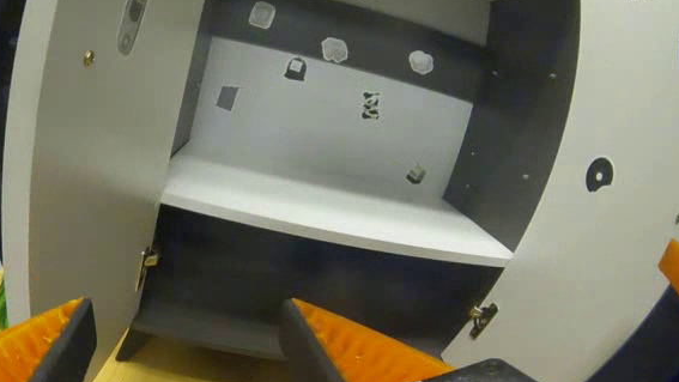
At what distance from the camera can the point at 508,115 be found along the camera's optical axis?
1.968ft

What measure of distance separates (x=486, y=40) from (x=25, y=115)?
30.75 inches

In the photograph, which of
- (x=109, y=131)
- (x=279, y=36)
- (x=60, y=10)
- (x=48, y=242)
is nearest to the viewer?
(x=60, y=10)

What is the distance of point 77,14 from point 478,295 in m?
0.604

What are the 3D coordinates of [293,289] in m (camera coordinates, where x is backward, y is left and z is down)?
(-0.608, 0.064, 0.181)

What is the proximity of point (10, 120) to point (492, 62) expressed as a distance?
2.423 ft

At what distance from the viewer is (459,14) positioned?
26.33 inches

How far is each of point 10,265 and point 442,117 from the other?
0.719m

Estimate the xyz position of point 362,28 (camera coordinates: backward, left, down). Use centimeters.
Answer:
(-64.2, -6.1, -32.3)

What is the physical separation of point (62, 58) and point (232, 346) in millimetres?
436

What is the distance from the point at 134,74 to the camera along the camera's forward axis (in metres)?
0.200

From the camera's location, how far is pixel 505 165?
587 mm

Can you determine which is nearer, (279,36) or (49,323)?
(49,323)

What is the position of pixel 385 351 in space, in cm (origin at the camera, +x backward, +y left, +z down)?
(-12.0, -2.0, 6.0)

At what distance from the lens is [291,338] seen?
0.463 feet

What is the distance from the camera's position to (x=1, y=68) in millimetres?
417

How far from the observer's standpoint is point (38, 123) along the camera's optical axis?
4.32 inches

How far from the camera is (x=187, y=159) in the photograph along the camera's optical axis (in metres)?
0.530

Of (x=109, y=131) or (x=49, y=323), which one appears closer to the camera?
(x=49, y=323)

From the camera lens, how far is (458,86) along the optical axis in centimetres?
70.9

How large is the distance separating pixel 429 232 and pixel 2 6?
788 millimetres

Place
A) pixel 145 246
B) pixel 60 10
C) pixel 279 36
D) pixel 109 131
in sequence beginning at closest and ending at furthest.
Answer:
pixel 60 10 → pixel 109 131 → pixel 145 246 → pixel 279 36

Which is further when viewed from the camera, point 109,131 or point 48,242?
point 109,131
